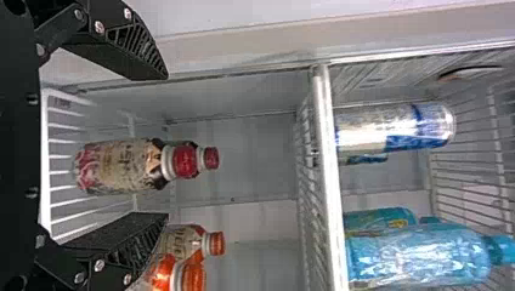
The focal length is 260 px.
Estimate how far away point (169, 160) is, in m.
0.300
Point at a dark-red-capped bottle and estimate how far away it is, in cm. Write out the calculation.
Pixel: (118, 166)
Edges: (73, 171), (196, 160)
Size in pixels = √((196 - 73)² + (171 - 160)²) = 123 px
Actual size ≈ 13.6 cm
Depth = focal length · actual size / size in pixels = 260 · 13.6 / 123 = 28.7 cm
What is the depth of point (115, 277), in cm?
12.1
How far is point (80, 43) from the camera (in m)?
0.118
